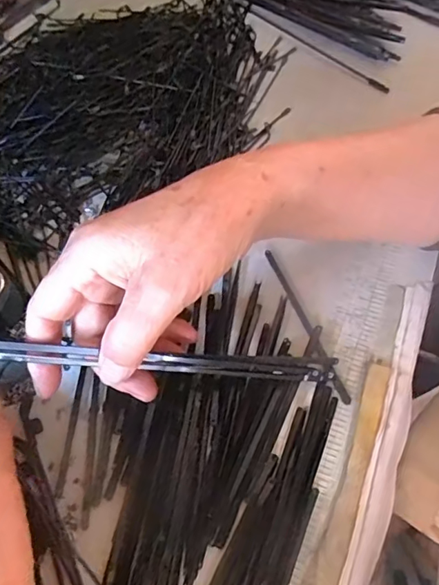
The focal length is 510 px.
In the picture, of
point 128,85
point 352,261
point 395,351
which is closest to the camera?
point 395,351

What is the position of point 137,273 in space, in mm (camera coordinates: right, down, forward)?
(-35, -8, 215)

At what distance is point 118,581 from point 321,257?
0.665ft

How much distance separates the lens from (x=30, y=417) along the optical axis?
258 millimetres

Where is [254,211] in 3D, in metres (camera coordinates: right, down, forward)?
(0.015, -0.035, 0.224)

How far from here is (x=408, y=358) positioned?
10.82 inches

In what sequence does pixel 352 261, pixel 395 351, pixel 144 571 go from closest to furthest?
pixel 144 571, pixel 395 351, pixel 352 261

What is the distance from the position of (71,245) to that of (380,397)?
169mm

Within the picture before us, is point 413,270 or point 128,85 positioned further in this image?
point 128,85

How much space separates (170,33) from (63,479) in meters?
0.336

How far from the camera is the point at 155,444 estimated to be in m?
0.249

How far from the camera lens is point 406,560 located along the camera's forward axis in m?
0.291

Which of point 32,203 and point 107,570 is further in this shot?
point 32,203

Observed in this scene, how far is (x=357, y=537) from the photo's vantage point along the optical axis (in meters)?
0.229

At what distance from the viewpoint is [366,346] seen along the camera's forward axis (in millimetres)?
280

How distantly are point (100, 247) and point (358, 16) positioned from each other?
1.026 feet

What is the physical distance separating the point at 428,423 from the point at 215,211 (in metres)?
0.184

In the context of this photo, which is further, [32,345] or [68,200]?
[68,200]

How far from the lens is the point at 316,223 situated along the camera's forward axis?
10.32 inches

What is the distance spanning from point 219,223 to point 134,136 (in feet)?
0.560

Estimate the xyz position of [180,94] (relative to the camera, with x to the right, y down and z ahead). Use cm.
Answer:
(-2.8, -14.1, 36.9)

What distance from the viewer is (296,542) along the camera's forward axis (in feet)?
0.755

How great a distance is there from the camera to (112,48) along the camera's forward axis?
1.277 feet
